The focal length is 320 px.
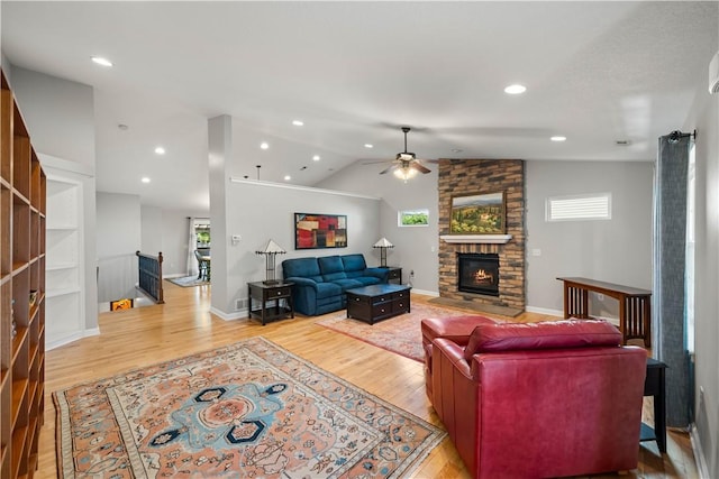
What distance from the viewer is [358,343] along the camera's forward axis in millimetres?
4188

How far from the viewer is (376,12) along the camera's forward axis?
1.86 m

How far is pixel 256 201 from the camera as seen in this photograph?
18.5ft

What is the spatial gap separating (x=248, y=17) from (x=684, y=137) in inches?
124

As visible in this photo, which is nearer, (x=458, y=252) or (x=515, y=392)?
(x=515, y=392)

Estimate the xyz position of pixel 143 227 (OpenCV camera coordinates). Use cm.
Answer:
(-687, -39, 1020)

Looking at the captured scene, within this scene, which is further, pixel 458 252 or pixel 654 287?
pixel 458 252

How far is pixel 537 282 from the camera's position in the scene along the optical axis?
5.80 metres

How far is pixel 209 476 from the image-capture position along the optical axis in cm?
191

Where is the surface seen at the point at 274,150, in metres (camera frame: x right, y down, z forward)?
(-1.94, -2.03, 7.34)

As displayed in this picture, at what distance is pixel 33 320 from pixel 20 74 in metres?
3.77

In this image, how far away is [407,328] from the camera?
483 centimetres

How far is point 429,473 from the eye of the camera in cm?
193

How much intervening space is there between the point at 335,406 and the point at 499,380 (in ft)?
4.93

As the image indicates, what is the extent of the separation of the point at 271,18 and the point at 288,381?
2.99 meters

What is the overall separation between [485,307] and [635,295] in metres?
2.36

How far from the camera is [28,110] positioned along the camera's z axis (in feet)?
12.8

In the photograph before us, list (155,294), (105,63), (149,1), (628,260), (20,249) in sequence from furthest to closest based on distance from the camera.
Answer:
1. (155,294)
2. (628,260)
3. (105,63)
4. (149,1)
5. (20,249)

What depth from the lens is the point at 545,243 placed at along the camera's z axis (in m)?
5.68

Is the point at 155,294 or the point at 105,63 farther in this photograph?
the point at 155,294

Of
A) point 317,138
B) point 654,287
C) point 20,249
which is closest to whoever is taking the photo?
point 20,249

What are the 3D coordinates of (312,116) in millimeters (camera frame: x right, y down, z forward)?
(-645, -1709, 4441)

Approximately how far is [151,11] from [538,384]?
3448mm
